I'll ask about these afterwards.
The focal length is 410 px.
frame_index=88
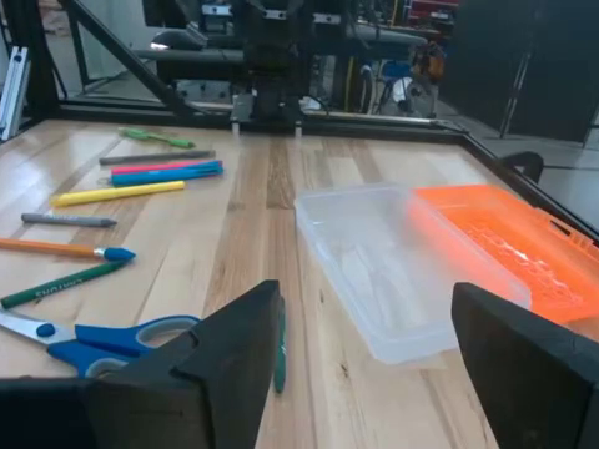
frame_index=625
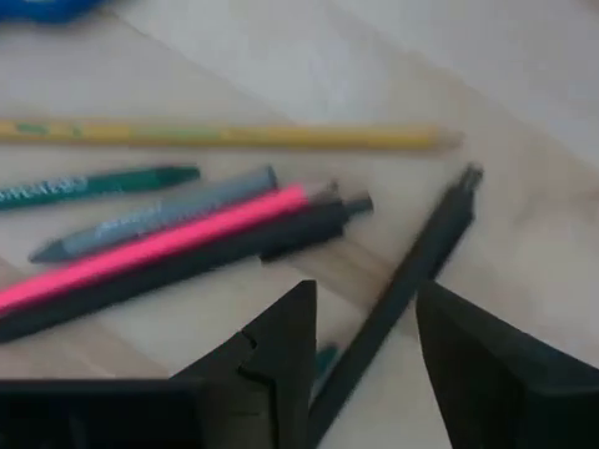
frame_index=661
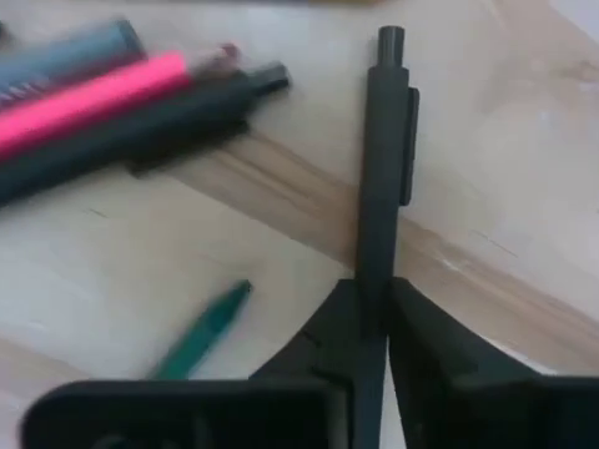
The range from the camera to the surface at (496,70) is 10 cm.
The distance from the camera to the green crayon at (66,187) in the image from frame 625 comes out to 14 cm.
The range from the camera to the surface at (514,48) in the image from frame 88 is 371 cm.
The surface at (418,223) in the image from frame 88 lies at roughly 44 cm from the camera.
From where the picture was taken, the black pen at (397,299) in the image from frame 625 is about 14 cm away.
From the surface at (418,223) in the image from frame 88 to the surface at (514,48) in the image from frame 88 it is 415 cm.
